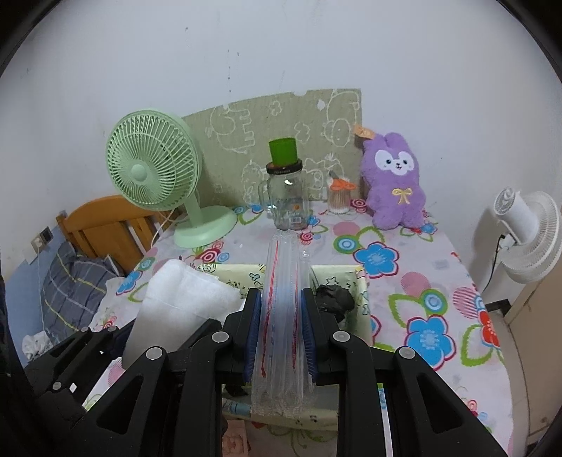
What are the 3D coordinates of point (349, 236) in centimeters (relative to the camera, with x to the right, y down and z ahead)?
(13.7, -0.8, 41.1)

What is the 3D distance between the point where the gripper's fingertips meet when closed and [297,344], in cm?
3.5

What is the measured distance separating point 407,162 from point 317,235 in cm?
25.5

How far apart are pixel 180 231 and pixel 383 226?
473 mm

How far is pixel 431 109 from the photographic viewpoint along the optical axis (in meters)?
0.358

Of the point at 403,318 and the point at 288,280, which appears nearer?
the point at 288,280

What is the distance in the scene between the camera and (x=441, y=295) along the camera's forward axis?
255mm

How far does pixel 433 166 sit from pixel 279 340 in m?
0.587

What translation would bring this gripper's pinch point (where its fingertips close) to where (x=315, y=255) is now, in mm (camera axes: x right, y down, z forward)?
(64, -10, 257)

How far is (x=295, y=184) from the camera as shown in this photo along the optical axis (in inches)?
15.83

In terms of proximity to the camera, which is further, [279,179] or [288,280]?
[279,179]

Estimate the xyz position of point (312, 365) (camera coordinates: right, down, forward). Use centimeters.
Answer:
(1.2, 4.7, 7.2)

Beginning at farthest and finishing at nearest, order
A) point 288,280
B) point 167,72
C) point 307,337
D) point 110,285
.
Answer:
point 110,285
point 167,72
point 288,280
point 307,337

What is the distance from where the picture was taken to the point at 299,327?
10.2cm

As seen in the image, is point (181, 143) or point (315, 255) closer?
point (181, 143)

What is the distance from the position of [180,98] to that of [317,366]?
2.025 ft

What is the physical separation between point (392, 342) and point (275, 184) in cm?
33.1

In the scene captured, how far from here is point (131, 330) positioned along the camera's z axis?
0.109 m

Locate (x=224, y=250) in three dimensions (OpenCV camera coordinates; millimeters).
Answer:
(-114, 21, 440)

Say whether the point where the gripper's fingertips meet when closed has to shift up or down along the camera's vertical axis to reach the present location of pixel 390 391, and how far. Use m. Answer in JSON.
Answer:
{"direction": "down", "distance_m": 0.020}

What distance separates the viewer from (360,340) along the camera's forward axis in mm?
74

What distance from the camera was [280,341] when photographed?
0.099m

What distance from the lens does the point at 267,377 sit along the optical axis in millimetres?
90

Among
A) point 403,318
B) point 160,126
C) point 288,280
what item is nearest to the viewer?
point 288,280

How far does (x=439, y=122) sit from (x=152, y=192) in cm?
67.3

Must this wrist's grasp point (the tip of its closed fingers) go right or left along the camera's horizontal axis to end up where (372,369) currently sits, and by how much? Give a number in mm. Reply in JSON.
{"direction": "right", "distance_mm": 30}

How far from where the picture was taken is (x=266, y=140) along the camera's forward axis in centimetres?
48.9
